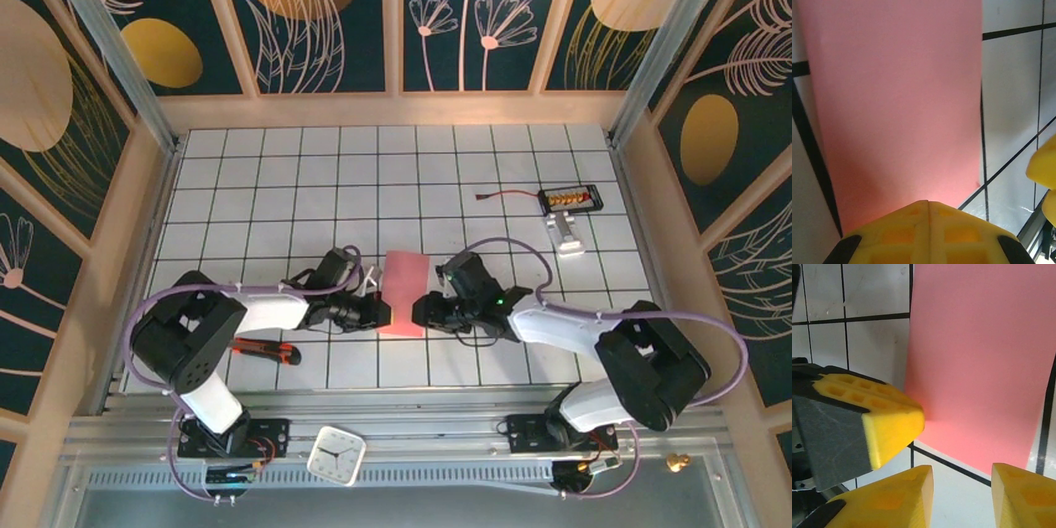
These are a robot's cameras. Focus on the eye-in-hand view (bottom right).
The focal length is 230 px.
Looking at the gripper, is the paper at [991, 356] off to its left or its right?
right

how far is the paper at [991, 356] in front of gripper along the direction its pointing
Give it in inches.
2.0

